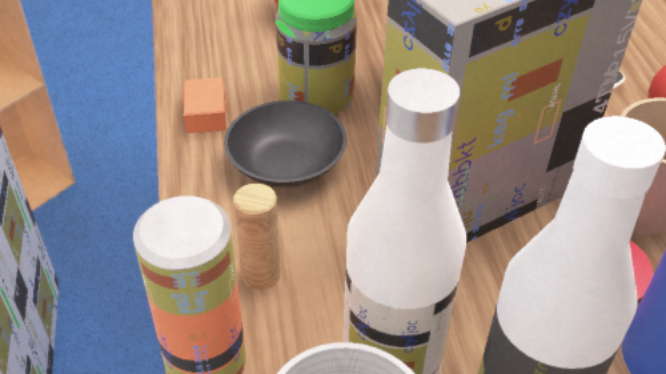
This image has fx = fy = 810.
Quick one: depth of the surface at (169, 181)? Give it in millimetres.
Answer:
643 millimetres
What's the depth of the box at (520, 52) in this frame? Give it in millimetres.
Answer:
491 millimetres
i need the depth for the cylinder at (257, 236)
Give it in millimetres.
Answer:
525 millimetres
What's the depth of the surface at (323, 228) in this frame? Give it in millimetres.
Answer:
609 millimetres
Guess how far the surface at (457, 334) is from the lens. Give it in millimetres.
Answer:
544 millimetres
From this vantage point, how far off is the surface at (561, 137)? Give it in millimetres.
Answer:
579 millimetres
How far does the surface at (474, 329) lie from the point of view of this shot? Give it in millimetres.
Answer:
547 millimetres
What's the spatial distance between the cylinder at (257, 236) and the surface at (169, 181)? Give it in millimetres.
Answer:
148 millimetres
